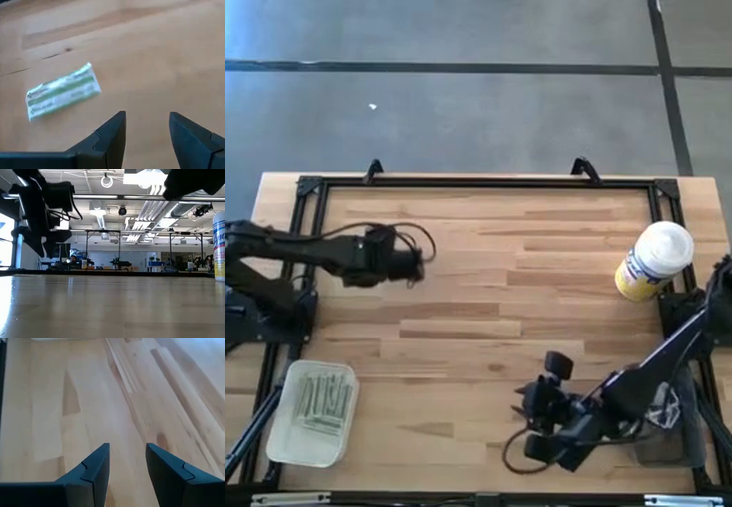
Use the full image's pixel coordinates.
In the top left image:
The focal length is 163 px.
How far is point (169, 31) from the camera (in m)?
0.200
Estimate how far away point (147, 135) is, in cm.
17.3
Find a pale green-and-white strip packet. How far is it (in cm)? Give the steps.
Pixel: (62, 91)
Edge pixels: (27, 106), (95, 77)
Size in the image = sqrt((95 - 27)^2 + (106 - 77)^2) = 74 px
Real size ≈ 9.4 cm
Distance from the camera = focal length * real size / size in the image = 163 * 9.4 / 74 = 20.7 cm
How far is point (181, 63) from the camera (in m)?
0.188
